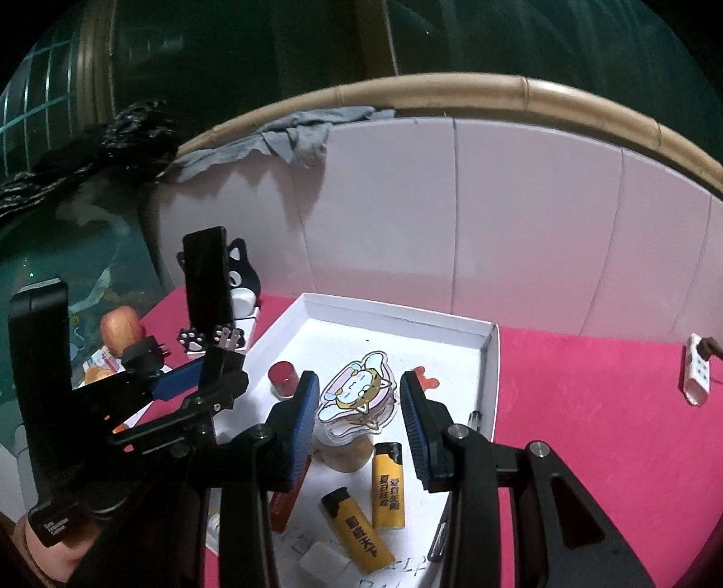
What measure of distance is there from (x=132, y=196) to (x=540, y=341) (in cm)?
72.9

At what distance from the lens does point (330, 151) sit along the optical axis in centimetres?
27.8

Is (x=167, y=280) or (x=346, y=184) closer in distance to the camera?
(x=346, y=184)

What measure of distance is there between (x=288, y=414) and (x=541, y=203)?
29.4 centimetres

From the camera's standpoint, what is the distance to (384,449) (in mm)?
211

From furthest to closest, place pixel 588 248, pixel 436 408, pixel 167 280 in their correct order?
pixel 167 280
pixel 588 248
pixel 436 408

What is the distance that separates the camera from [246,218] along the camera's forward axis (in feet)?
1.213

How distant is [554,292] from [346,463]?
0.969 ft

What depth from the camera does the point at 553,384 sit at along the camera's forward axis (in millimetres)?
242

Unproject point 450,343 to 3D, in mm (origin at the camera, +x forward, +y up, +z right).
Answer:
(313, -45, 108)

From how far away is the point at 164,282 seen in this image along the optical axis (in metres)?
0.500

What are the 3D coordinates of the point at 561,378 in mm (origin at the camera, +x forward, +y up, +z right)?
(245, -83, 229)

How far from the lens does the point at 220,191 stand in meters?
0.355

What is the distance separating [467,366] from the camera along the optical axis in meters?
0.286

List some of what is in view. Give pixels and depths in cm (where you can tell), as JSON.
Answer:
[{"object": "clear acrylic cartoon charm", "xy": [357, 398]}, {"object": "white power strip", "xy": [695, 369]}, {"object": "red cap", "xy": [283, 378], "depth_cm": 25.3}]

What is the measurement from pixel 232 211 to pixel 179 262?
0.362 feet

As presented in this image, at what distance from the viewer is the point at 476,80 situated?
202 millimetres

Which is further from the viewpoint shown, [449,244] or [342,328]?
[342,328]
